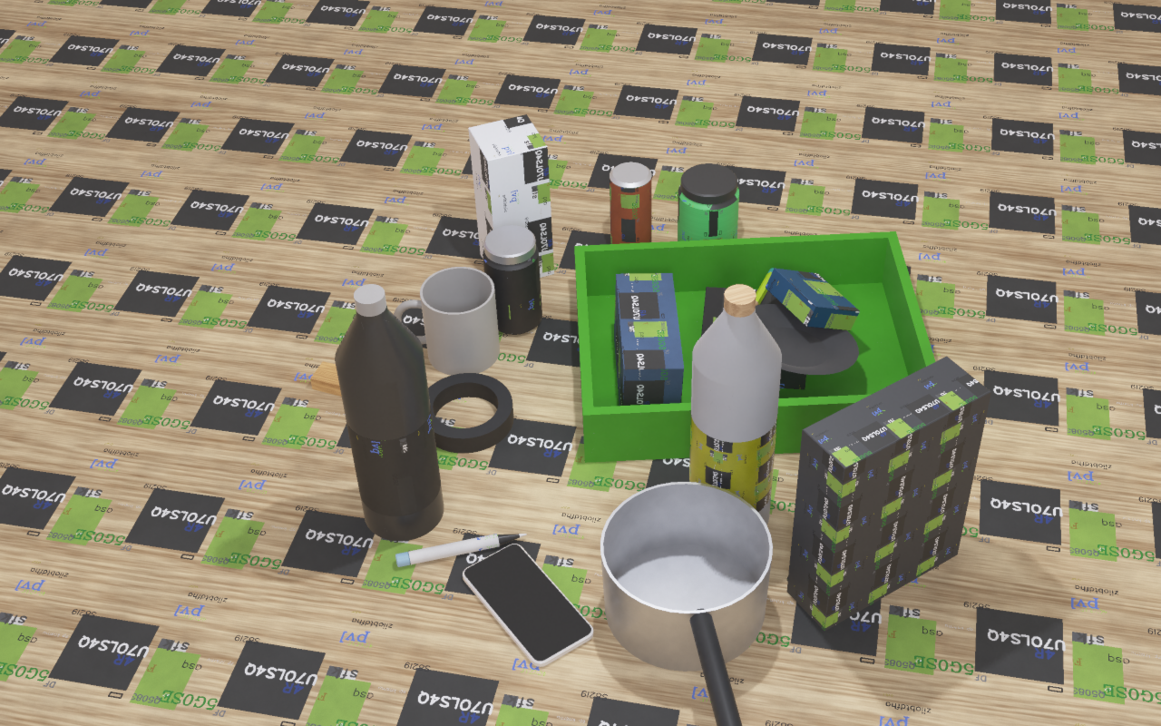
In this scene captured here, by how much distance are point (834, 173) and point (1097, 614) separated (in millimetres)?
790

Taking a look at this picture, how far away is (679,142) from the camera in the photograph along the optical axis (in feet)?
7.188

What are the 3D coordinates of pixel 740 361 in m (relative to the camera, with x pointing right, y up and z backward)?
(0.154, 0.001, -1.473)

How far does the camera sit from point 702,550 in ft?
5.336

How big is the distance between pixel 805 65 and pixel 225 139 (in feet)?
2.871

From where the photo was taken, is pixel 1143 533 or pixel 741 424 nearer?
pixel 741 424

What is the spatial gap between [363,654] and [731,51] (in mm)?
1219

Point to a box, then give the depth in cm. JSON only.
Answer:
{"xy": [512, 182], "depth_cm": 186.3}

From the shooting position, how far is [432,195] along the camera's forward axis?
2116mm

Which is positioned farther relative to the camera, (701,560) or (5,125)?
(5,125)

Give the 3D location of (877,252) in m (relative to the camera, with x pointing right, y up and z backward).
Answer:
(0.370, 0.137, -1.911)

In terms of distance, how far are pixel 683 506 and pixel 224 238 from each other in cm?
81.1

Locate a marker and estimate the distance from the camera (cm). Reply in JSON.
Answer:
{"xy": [454, 548], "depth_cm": 162.7}

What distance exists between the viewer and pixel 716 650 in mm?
1409

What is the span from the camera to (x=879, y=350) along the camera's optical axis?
1.850 metres

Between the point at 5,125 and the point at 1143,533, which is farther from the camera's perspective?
the point at 5,125

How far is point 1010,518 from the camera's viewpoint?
1651 mm

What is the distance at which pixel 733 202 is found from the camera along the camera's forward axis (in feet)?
6.308

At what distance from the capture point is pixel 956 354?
6.055 feet
